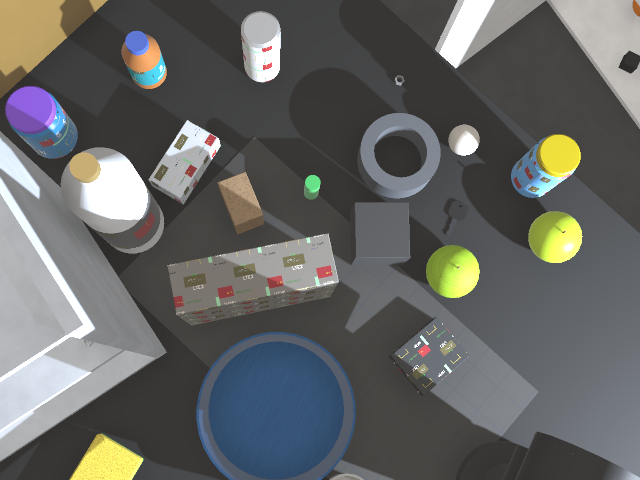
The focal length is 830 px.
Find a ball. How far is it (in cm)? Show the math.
Location: (464, 140)
Endpoints: (449, 140), (478, 140)
Size in the image = 478 - 449 = 29 px
True size ≈ 4.1 cm
Depth = focal length · true size / size in the image = 830 · 4.1 / 29 = 117.3 cm
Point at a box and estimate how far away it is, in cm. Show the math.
Location: (380, 233)
Endpoints: (380, 202), (380, 264)
Size in the image = 264 - 202 = 62 px
True size ≈ 8.7 cm
Depth = focal length · true size / size in the image = 830 · 8.7 / 62 = 116.5 cm
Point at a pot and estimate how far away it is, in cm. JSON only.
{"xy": [276, 409], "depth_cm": 114.8}
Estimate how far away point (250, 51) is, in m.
1.129
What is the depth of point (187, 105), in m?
1.224
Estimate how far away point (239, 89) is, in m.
1.233
